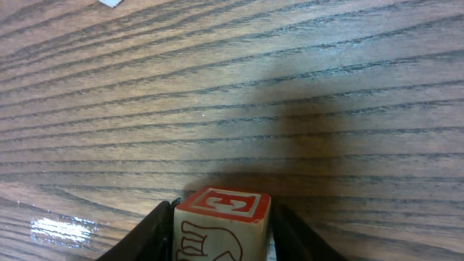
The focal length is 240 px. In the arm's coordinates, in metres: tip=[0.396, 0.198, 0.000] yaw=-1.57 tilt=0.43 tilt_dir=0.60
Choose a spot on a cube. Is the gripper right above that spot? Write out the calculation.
Cube: at (221, 217)
Going straight down, the gripper lands at: (229, 215)
Gap right in the picture: about 0.003 m
Gap up in the picture: about 0.008 m
Picture right, in the arm's axes = (cos(yaw), sin(yaw)) = (cos(-1.57), sin(-1.57)) = (0.001, -1.000)
Picture up, in the arm's axes = (-sin(yaw), cos(yaw)) = (1.000, 0.001)
Move = gap right * picture right + gap up * picture up = 0.003 * (0.001, -1.000) + 0.008 * (1.000, 0.001) = (0.008, -0.003) m
Goal = tip + move = (0.396, 0.198) + (0.008, -0.003) = (0.404, 0.195) m
Distance to move = sqrt(0.008^2 + (-0.003)^2) = 0.009 m
Lined up (within 0.02 m)? 0.009 < 0.02, so yes
